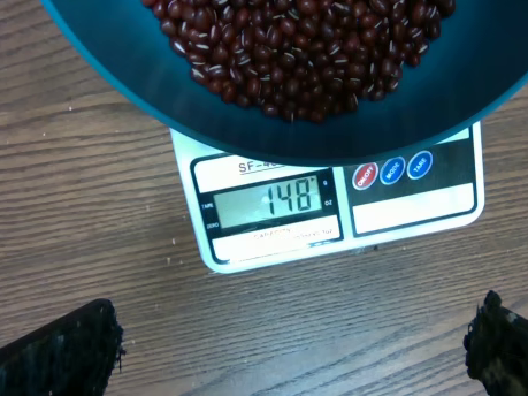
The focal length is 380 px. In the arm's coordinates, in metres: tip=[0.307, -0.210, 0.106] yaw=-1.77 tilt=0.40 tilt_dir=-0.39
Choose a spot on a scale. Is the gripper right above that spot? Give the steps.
Scale: at (276, 213)
Spot straight below the gripper: (285, 242)
Gap right in the picture ≈ -0.005 m
Gap up in the picture ≈ 0.015 m
Picture right, in the arm's axes = (cos(yaw), sin(yaw)) = (cos(-1.77), sin(-1.77)) = (-0.198, -0.980)
Picture up, in the arm's axes = (-sin(yaw), cos(yaw)) = (0.980, -0.198)
Move = gap right · picture right + gap up · picture up = -0.005 · (-0.198, -0.980) + 0.015 · (0.980, -0.198) = (0.016, 0.002) m
Goal = tip + move = (0.307, -0.210) + (0.016, 0.002) = (0.323, -0.208) m
Length of the move = √(0.016² + 0.002²) = 0.016 m
Lined up (within 0.02 m)? 0.016 < 0.02, so yes
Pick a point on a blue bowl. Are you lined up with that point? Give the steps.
Blue bowl: at (510, 25)
Spot straight below the gripper: (285, 242)
Gap right in the picture ≈ 0.072 m
Gap up in the picture ≈ 0.087 m
Picture right, in the arm's axes = (cos(yaw), sin(yaw)) = (cos(-1.77), sin(-1.77)) = (-0.198, -0.980)
Picture up, in the arm's axes = (-sin(yaw), cos(yaw)) = (0.980, -0.198)
Move = gap right · picture right + gap up · picture up = 0.072 · (-0.198, -0.980) + 0.087 · (0.980, -0.198) = (0.071, -0.088) m
Goal = tip + move = (0.307, -0.210) + (0.071, -0.088) = (0.378, -0.298) m
Length of the move = √(0.071² + (-0.088)²) = 0.113 m
Lined up (within 0.02 m)? 0.113 ≥ 0.02, so no
